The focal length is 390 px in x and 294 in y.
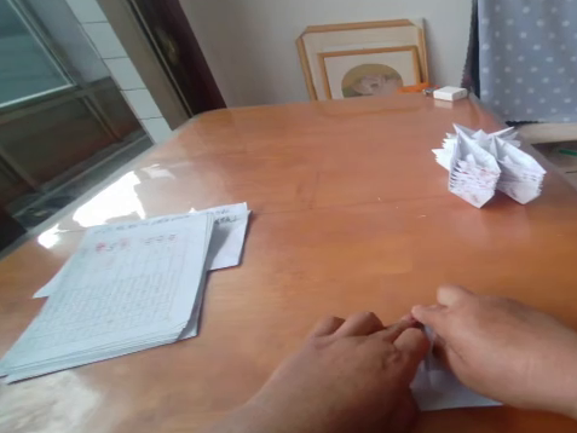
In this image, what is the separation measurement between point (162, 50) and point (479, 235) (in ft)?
4.13

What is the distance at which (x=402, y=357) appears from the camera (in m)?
0.26

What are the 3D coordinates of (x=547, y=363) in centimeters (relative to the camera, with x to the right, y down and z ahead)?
(15.2, 11.8, 21.2)

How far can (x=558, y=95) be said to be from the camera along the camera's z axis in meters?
1.18

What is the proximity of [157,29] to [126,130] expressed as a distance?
2.85 metres

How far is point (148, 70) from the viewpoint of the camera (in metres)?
1.33

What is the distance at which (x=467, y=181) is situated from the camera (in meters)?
0.47

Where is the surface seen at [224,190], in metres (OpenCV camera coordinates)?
(-0.101, -0.064, 0.737)

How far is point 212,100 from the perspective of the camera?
4.799 ft

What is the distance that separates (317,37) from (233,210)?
47.94 inches

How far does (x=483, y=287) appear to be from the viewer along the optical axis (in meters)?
0.37

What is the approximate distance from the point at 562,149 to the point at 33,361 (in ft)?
5.36

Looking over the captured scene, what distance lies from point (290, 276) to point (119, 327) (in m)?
0.17

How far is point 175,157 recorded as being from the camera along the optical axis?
0.94 metres

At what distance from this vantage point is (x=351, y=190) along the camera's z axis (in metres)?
0.62

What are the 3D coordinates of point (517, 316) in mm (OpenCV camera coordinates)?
(158, 95, 250)

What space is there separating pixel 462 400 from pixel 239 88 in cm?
157.2

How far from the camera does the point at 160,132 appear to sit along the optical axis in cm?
155.4
